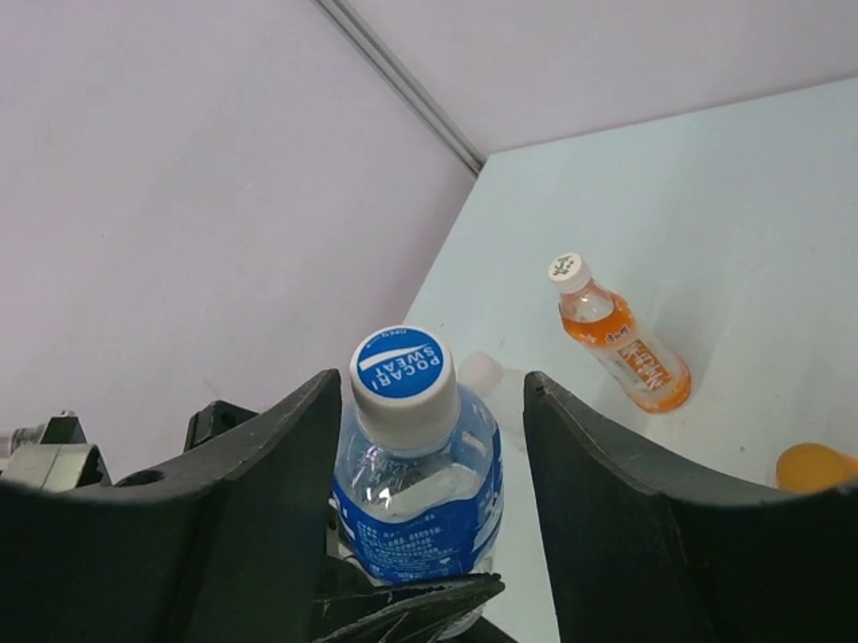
I'd like to know the width of the label at [400, 362]. [centimeters] Just the number. -> 2.4
How wide do my fingers need to spread to hold the orange drink bottle at [653, 375] in centimeters? Just the number. -> 4.7
Which is the more faraway one, the orange drink bottle at [653, 375] or the label at [400, 362]? -> orange drink bottle
